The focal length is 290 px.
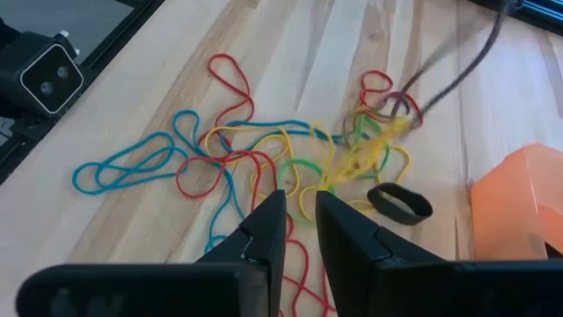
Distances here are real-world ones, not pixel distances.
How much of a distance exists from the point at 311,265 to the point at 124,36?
288 millimetres

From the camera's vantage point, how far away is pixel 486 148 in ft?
1.045

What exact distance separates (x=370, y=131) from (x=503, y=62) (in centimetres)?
26.9

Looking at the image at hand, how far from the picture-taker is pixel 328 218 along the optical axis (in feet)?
0.298

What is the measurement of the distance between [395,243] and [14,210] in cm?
25.4

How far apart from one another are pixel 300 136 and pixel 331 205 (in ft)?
0.620

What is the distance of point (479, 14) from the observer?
454mm

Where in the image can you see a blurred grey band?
(449, 62)

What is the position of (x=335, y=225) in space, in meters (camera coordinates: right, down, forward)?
(0.016, 0.020, 0.084)

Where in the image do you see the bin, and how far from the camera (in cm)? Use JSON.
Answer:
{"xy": [519, 203], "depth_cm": 22.3}

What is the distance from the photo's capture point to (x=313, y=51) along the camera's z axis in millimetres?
338

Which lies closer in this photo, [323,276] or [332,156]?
[323,276]

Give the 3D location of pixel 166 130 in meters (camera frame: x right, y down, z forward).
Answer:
(-0.100, -0.023, 0.253)

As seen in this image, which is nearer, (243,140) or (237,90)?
(243,140)

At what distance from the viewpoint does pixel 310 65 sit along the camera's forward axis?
1.070 feet

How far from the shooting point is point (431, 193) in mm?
277

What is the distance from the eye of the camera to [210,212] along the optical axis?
227 millimetres

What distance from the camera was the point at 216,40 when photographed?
316mm

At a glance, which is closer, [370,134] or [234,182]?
[234,182]

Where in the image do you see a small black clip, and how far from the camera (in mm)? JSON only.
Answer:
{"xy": [399, 203], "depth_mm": 249}
